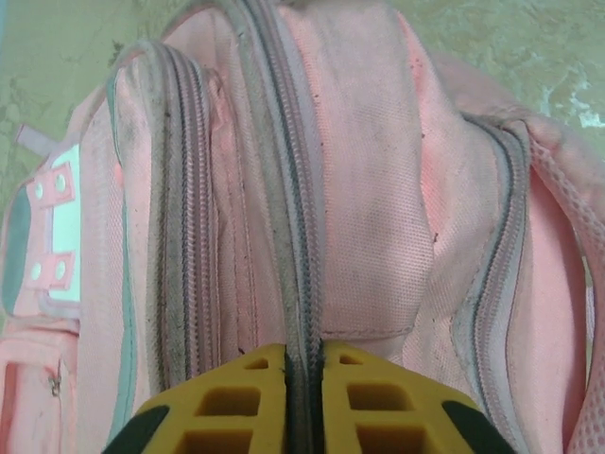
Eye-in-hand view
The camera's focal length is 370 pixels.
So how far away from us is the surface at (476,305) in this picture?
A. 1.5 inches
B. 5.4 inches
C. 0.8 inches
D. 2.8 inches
B. 5.4 inches
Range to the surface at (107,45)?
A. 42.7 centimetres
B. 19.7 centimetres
A. 42.7 centimetres
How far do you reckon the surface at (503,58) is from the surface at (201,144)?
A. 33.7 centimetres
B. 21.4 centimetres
B. 21.4 centimetres
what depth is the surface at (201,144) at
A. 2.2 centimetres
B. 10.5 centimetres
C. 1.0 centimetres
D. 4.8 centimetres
B. 10.5 centimetres
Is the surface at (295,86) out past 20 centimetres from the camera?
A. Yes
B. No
B. No
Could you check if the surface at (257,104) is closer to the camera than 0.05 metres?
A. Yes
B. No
B. No
